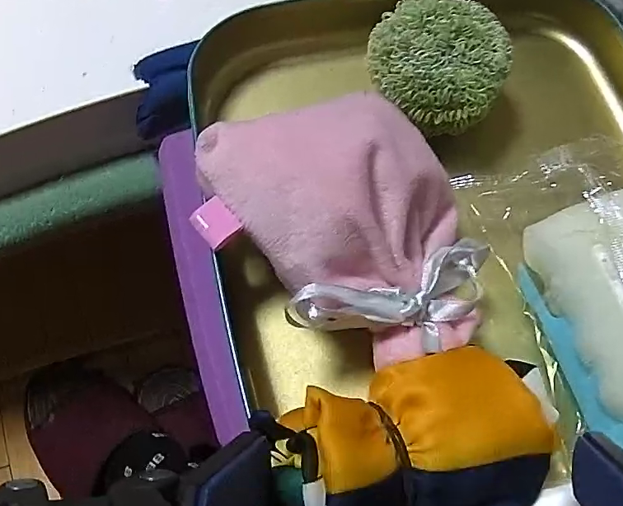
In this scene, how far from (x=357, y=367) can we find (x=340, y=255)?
4.9 centimetres

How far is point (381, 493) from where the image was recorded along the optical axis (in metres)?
0.149

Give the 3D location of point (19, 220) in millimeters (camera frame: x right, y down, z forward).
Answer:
(-165, -20, 318)

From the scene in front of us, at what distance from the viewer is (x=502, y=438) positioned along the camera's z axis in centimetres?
15.9

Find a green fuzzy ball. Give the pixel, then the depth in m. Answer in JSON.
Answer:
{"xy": [439, 62], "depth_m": 0.223}

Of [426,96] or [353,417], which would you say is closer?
[353,417]

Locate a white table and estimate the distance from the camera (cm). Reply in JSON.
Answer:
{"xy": [9, 35], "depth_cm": 32.0}

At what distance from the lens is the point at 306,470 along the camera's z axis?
5.74 inches

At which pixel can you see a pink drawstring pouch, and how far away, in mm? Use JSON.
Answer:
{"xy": [330, 200], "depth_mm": 186}

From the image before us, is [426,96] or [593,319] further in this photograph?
[426,96]

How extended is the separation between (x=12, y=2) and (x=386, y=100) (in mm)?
266

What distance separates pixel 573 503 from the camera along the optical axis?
6.43 inches

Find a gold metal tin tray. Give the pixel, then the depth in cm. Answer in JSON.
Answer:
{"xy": [619, 35], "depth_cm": 25.0}

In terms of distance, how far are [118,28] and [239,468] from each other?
276 mm

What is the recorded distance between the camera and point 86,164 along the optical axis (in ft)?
1.057

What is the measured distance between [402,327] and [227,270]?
2.72 inches

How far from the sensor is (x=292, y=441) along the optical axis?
153 millimetres

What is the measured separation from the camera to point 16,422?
0.492 meters

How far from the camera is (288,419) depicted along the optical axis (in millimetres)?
169

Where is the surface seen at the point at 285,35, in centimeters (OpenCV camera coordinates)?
(-1.5, -10.0, 27.3)

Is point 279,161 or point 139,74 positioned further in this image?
point 139,74
